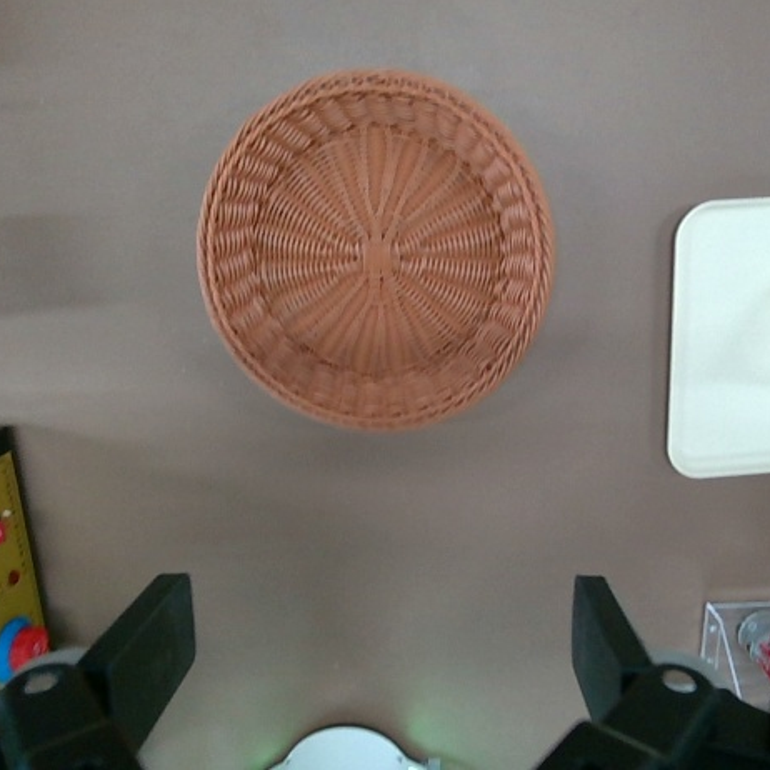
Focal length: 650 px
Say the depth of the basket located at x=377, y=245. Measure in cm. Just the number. 57.1
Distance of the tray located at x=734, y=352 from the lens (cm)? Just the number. 61.3
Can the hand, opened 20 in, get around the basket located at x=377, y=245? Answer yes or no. yes
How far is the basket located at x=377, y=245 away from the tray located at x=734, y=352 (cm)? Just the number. 35.0
